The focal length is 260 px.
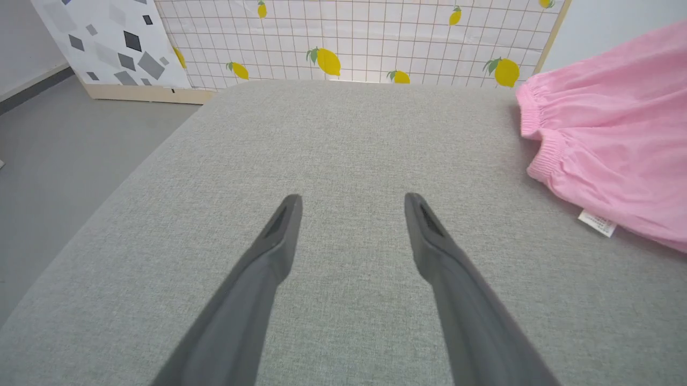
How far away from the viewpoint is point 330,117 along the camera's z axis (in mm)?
336

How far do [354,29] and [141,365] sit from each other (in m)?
0.90

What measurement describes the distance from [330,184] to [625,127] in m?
0.27

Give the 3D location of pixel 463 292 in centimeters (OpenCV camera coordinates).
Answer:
(3.0, 2.7, 6.4)

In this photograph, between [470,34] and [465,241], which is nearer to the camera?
[465,241]

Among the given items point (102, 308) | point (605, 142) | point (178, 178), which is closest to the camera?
point (102, 308)

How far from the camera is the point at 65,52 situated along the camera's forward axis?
3.322 feet

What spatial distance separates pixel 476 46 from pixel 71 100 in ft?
5.92

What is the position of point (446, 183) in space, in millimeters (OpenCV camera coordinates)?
(97, 1, 244)

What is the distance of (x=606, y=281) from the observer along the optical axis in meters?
0.18

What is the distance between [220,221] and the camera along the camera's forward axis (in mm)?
229

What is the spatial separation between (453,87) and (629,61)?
7.90 inches

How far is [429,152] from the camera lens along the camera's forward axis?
0.906 feet

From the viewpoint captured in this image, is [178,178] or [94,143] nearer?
[178,178]

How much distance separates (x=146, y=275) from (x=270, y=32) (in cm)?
87.2

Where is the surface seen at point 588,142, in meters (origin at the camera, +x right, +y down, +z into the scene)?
(0.218, -0.035, 0.224)

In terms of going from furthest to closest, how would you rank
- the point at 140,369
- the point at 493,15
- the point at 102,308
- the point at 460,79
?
the point at 460,79 → the point at 493,15 → the point at 102,308 → the point at 140,369

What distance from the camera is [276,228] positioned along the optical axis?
9.0 centimetres

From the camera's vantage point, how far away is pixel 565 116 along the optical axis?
26.2 cm

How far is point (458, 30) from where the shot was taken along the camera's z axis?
0.78 m

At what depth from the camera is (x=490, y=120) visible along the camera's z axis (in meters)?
0.32

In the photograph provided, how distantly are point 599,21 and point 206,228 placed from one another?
131.6 cm

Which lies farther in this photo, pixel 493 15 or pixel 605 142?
pixel 493 15
